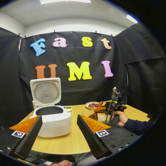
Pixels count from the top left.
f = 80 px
Which is at a greater distance from the camera, the spot at pixel (95, 76) or the white rice cooker located at (55, 122)? The spot at pixel (95, 76)
Checking: how far is the white rice cooker located at (55, 122) from the small dish located at (67, 108) (metres)? 0.497 m
Estimate the distance between the camera and the small dish located at (67, 108). Use metres. 0.755 m
Distance from camera to the spot at pixel (107, 50) minus distance to the spot at pixel (62, 87): what is it (metres)? 0.165 m
Which object lies further away from the lens, the spot at pixel (4, 116) or the spot at pixel (72, 70)? The spot at pixel (72, 70)
From where this photo was taken, how far away is the spot at pixel (103, 78) (metres)? 1.088 m
